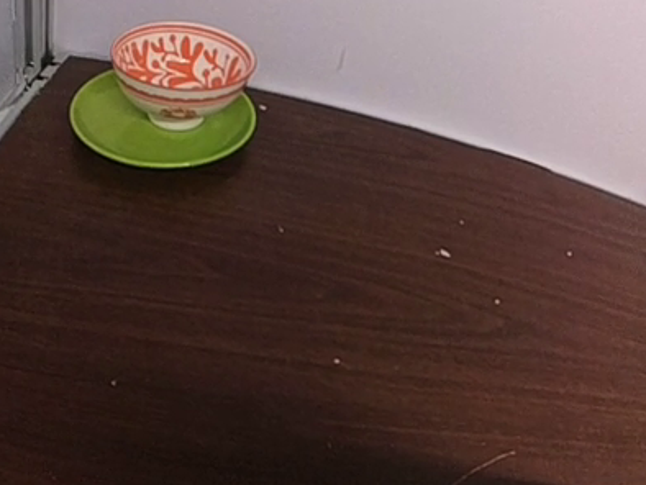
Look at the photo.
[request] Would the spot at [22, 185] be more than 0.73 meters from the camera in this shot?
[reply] no
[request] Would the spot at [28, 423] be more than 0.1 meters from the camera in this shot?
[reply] yes
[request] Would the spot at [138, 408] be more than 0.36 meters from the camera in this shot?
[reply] no
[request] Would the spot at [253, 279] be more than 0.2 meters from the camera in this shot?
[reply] yes
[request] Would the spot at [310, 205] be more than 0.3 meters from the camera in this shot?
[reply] yes
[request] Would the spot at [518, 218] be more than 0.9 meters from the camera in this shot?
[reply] no
